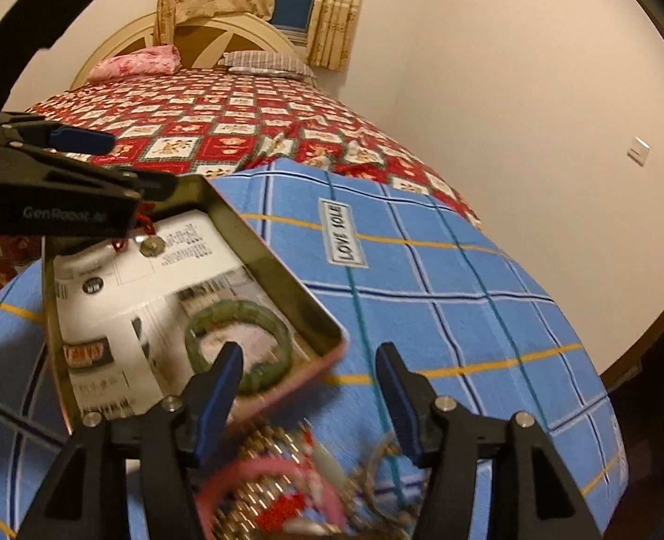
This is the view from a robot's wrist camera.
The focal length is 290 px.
### Do you have the blue plaid cloth in sight? Write 1 for yes and 0 for no.
1

### Could you estimate how far the gold tin tray at 269,256 is from the camera? Use a full sentence.
From the lens, the gold tin tray at 269,256 is about 18.9 cm away.

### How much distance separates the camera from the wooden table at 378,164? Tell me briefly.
I can't see the wooden table here.

### Has the spot at pixel 248,242 got more than 10 cm of space between it and the camera? Write 1 for yes and 0 for no.
1

